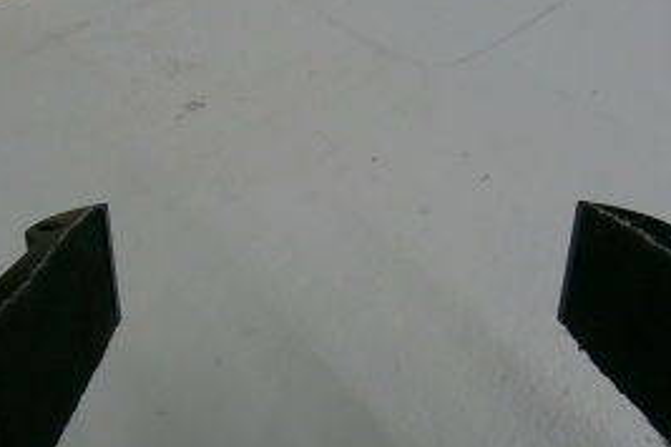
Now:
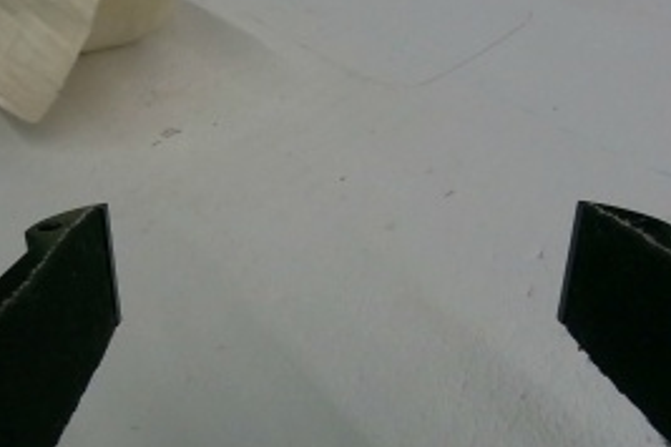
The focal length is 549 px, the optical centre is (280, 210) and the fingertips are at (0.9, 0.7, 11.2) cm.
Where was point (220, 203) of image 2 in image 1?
[248, 181]
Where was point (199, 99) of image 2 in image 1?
[224, 71]
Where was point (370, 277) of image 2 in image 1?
[404, 262]
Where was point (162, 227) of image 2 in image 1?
[186, 204]
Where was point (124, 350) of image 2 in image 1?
[149, 331]
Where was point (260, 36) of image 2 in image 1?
[285, 8]
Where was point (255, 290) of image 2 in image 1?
[284, 271]
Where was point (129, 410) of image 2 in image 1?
[154, 394]
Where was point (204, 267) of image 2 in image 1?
[232, 247]
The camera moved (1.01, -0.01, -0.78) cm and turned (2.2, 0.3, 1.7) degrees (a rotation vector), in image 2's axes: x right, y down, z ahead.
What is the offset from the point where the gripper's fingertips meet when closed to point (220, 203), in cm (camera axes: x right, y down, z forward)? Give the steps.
Same point in image 1: (248, 181)
Lens distortion: small
With the camera's turn undone = (248, 181) rotated by (-2.2, -0.3, -1.7) degrees = (245, 203)
Shift in x = 245 − 220 = 25 px
Pixels from centre = 245 − 280 = -35 px
Depth = (focal length × move right − pixels from centre × move ahead) / shift = (549 × 1.01 − (-35) × (-0.78)) / 25 = (554.49 − 27.3) / 25 = 527.19 / 25 = 21.1 cm
Right of the camera = (x − centre x) × depth / focal length = (220 − 280) × 21.1 / 549 = -2.3 cm
Down from the camera = (y − centre y) × depth / focal length = (203 − 210) × 21.1 / 549 = -0.3 cm
Offset = (right, down, depth) − fingertips = (-2.3, -0.3, 21.1) − (0.9, 0.7, 11.2) = (-3.2, -1.0, 9.9) cm
Would closing now pinch that exact spot? no
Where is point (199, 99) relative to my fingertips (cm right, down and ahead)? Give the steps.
Same point in image 1: (224, 71)
Lens distortion: small
With the camera's turn undone = (224, 71) rotated by (-2.2, -0.3, -1.7) degrees = (218, 95)
Shift in x = 218 − 199 = 19 px
Pixels from centre = 218 − 280 = -62 px
Depth = (focal length × move right − pixels from centre × move ahead) / shift = (549 × 1.01 − (-62) × (-0.78)) / 19 = (554.49 − 48.36) / 19 = 506.13 / 19 = 26.6 cm
Right of the camera = (x − centre x) × depth / focal length = (199 − 280) × 26.6 / 549 = -3.9 cm
Down from the camera = (y − centre y) × depth / focal length = (99 − 210) × 26.6 / 549 = -5.4 cm
Offset = (right, down, depth) − fingertips = (-3.9, -5.4, 26.6) − (0.9, 0.7, 11.2) = (-4.8, -6.1, 15.4) cm
Would closing now pinch that exact spot? no
